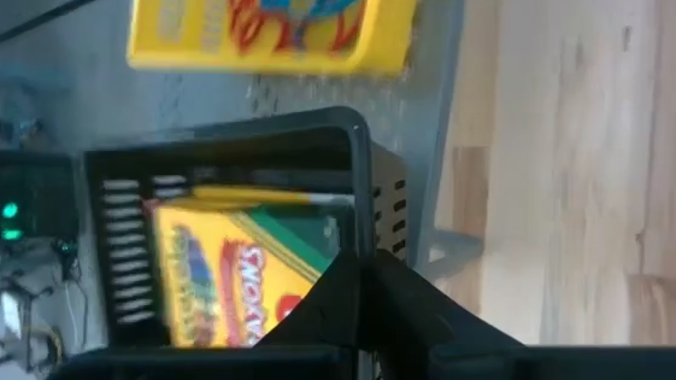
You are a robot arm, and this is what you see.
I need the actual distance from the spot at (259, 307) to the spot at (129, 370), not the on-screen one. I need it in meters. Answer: 0.12 meters
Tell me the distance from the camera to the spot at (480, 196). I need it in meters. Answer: 0.31 meters
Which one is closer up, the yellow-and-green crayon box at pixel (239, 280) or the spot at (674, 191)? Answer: the yellow-and-green crayon box at pixel (239, 280)
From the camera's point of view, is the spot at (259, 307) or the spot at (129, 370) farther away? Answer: the spot at (259, 307)
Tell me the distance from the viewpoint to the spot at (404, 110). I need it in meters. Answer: 0.18 meters
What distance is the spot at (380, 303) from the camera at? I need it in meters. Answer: 0.09 meters
